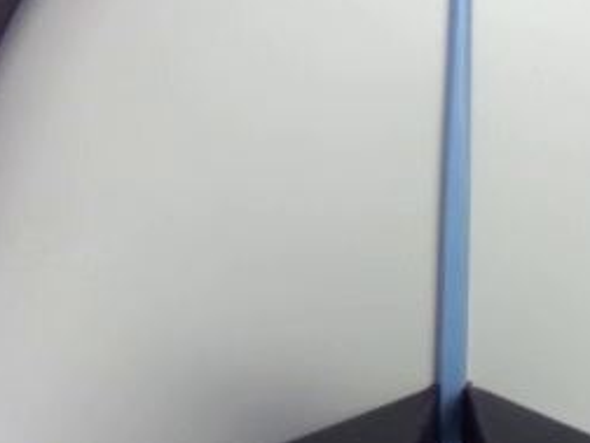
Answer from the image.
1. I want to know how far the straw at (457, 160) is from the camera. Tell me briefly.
Approximately 9.9 centimeters.
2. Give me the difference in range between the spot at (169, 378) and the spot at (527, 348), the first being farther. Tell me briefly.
Roughly 2.4 centimeters.
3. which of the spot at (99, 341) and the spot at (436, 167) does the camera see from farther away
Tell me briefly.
The spot at (99, 341).
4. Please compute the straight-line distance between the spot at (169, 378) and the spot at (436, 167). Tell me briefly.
About 8.1 centimeters, straight-line.
